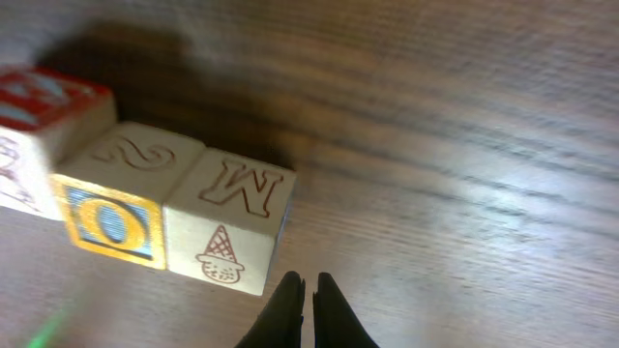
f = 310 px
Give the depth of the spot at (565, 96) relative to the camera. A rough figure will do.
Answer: approximately 8 cm
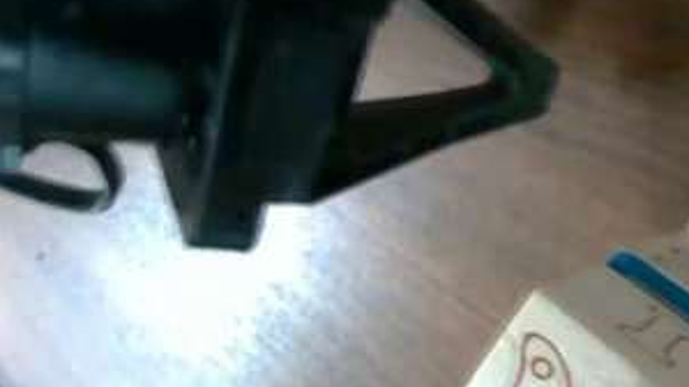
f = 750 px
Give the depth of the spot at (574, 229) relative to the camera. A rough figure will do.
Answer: approximately 23 cm
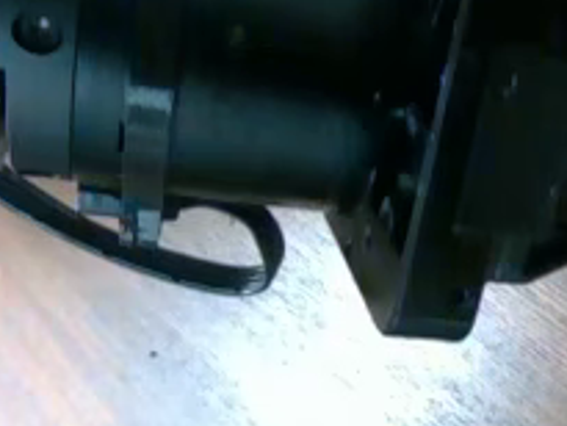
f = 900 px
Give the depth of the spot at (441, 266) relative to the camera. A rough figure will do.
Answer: approximately 13 cm
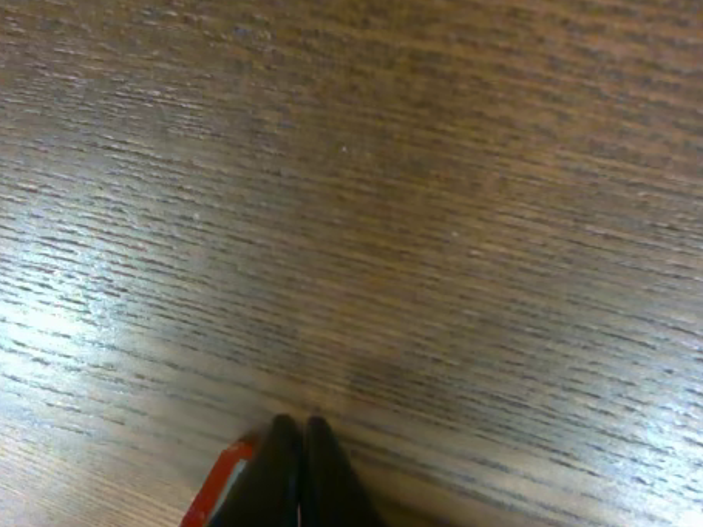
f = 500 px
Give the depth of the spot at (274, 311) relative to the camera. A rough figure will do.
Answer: approximately 10 cm
